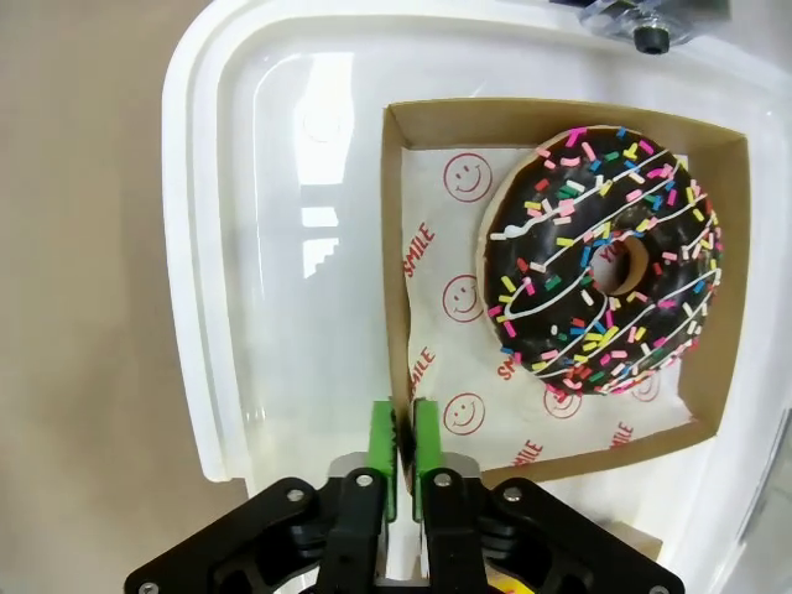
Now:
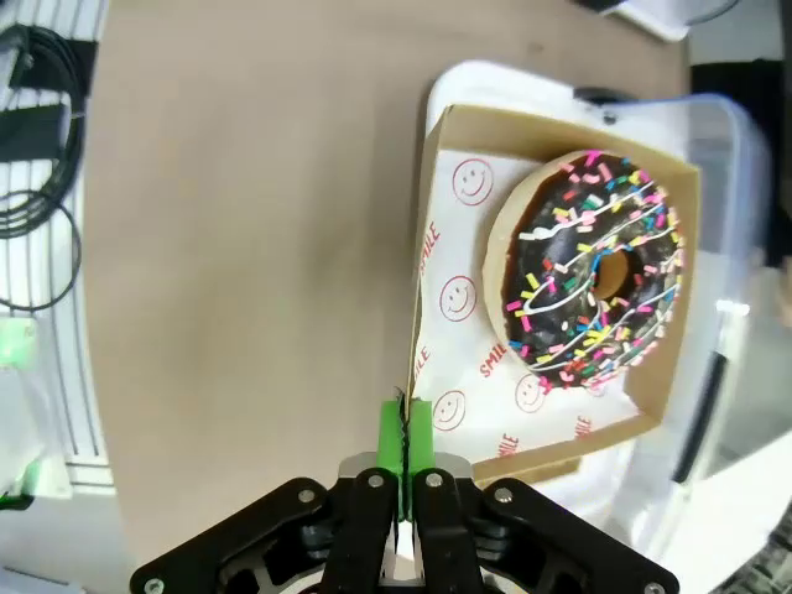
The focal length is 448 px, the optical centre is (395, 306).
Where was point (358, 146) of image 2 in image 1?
[101, 199]
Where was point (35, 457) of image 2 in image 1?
out of view
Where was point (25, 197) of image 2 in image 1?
out of view
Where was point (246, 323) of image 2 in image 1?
[43, 481]
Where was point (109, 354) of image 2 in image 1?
out of view
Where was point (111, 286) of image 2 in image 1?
out of view
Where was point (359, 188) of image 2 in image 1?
[115, 280]
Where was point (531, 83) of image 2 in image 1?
out of view
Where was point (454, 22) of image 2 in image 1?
out of view
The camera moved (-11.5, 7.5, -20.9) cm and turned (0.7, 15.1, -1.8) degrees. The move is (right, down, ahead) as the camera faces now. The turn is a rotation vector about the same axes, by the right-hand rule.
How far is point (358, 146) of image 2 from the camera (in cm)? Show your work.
In image 1: (101, 199)
Lens distortion: too large to triangulate
Estimated depth: about 31.6 cm
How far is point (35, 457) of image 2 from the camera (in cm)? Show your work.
In image 1: out of view, so can't triangulate
Estimated depth: about 38.1 cm
